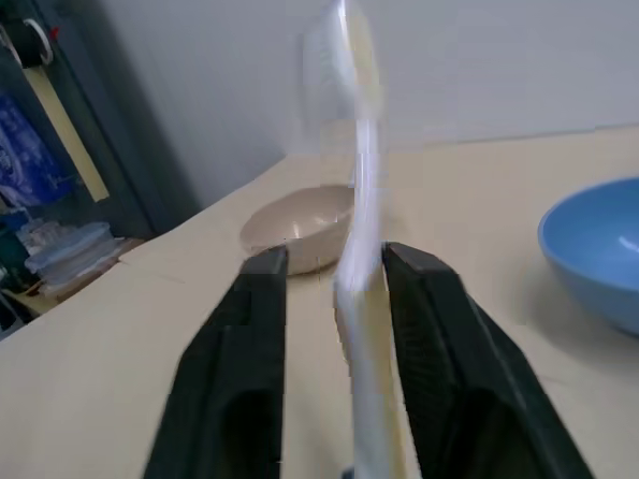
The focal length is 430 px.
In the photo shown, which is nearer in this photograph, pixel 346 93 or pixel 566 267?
pixel 346 93

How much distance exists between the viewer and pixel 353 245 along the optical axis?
9.4cm

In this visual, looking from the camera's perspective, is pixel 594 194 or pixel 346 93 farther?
pixel 594 194

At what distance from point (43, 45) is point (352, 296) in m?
1.082

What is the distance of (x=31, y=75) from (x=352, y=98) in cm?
108.5

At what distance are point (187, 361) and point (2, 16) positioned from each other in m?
1.113

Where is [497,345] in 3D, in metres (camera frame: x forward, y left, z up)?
(0.064, -0.027, -0.016)

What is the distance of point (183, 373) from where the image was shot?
64 millimetres

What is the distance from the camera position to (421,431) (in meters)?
0.071

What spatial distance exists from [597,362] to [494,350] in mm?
238

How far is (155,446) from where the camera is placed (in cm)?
5.8

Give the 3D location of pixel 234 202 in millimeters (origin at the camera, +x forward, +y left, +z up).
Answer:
(746, 150, 65)

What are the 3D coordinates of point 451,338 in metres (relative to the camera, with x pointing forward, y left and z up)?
(0.063, -0.020, -0.015)

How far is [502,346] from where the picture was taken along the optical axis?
0.064m

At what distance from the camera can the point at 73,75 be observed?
91.9 cm

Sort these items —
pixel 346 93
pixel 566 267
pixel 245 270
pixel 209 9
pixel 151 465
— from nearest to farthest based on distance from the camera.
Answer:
1. pixel 151 465
2. pixel 245 270
3. pixel 346 93
4. pixel 566 267
5. pixel 209 9

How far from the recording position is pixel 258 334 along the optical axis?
0.065 m

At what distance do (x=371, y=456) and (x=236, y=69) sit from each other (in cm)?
85.1

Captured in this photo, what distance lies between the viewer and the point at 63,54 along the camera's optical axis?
2.965 feet

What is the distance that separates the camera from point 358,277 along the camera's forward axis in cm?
9.0

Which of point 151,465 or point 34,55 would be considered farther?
point 34,55

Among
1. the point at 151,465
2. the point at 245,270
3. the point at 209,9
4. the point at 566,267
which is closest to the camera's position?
the point at 151,465

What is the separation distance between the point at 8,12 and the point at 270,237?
32.94 inches
